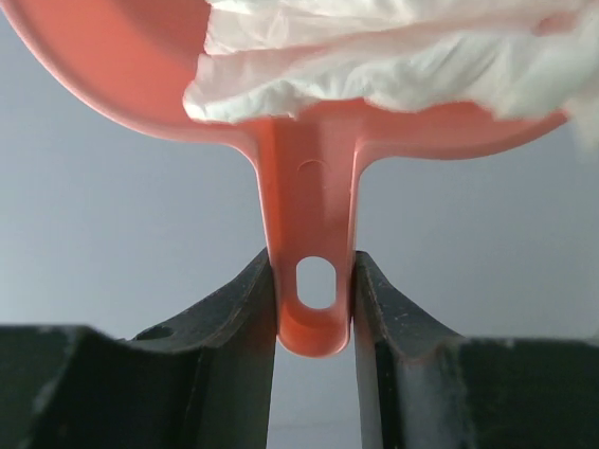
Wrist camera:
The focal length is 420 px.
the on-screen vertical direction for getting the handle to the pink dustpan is up
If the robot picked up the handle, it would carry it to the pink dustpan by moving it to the left in the frame.
